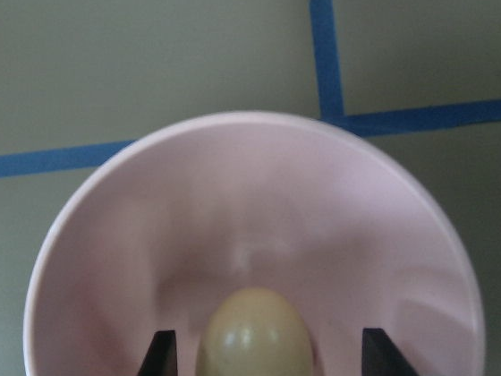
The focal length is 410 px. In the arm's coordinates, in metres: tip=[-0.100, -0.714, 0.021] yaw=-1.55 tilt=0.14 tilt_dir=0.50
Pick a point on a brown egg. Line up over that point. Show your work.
Brown egg: pixel (255, 349)
Going straight down, the gripper lands at: (267, 347)
Gap right in the image ≈ -0.004 m
Gap up in the image ≈ 0.004 m
Image right, in the arm's axes = (cos(yaw), sin(yaw)) = (cos(-1.55), sin(-1.55)) = (0.021, -1.000)
Image up, in the arm's axes = (-sin(yaw), cos(yaw)) = (1.000, 0.021)
Move = gap right × image right + gap up × image up = -0.004 × (0.021, -1.000) + 0.004 × (1.000, 0.021) = (0.004, 0.004) m
New position = tip + move = (-0.100, -0.714) + (0.004, 0.004) = (-0.096, -0.710) m
Length of the move = √(0.004² + 0.004²) = 0.006 m
Lined up already (within 0.02 m)? 0.006 < 0.02, so yes
